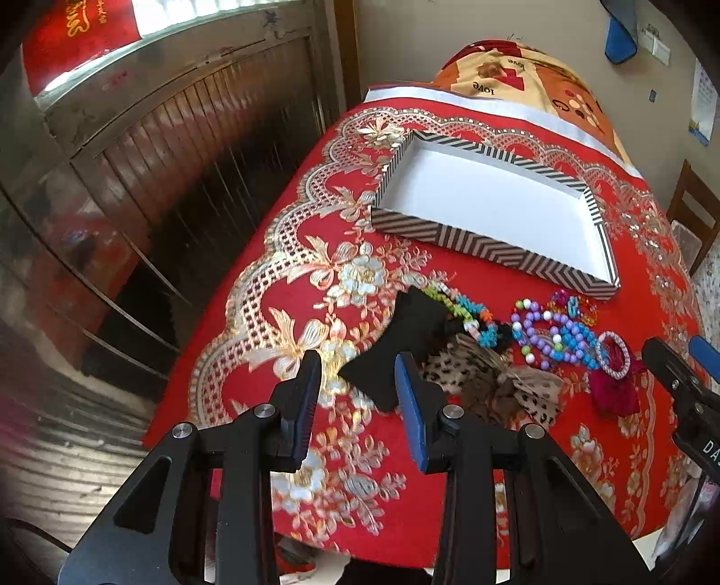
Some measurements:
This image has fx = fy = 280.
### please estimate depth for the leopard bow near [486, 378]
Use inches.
Around 8.2 inches

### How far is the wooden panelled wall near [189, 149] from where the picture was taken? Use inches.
Around 12.1 inches

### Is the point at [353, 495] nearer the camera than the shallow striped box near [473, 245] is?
Yes

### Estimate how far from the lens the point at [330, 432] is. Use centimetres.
Around 21.3 centimetres

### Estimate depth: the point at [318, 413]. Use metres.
Around 0.223 metres

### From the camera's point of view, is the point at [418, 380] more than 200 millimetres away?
No

